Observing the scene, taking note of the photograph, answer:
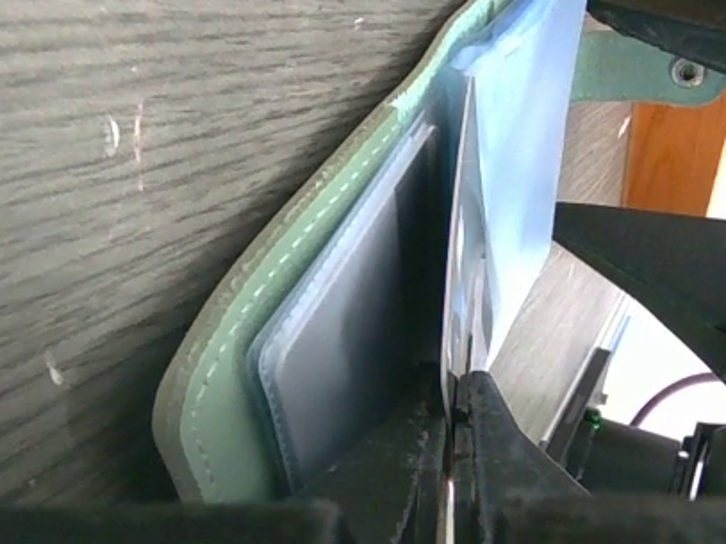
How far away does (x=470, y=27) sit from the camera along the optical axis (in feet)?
0.44

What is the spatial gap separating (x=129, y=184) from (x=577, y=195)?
9.63 inches

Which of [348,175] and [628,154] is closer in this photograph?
[348,175]

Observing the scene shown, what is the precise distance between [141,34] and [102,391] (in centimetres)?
3.5

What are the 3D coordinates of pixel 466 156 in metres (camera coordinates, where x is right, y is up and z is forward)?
(0.018, 0.020, 0.135)

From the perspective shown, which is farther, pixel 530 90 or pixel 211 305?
pixel 530 90

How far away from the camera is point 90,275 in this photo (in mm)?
74

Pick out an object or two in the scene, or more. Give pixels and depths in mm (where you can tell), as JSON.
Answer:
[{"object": "holder", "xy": [238, 337], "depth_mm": 87}, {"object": "credit card", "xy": [470, 257]}]

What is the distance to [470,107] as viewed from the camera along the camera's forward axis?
130 mm

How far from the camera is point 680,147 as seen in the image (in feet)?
1.26

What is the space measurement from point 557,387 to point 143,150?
344mm

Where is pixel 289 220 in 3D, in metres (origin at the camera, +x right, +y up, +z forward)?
(-0.009, 0.006, 0.097)

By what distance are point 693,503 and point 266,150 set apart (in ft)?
0.24

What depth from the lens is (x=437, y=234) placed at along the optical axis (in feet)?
0.46

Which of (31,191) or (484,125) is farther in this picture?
(484,125)

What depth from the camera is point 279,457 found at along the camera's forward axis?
0.10 meters

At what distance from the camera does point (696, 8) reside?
17.9cm

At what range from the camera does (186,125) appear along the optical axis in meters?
0.08
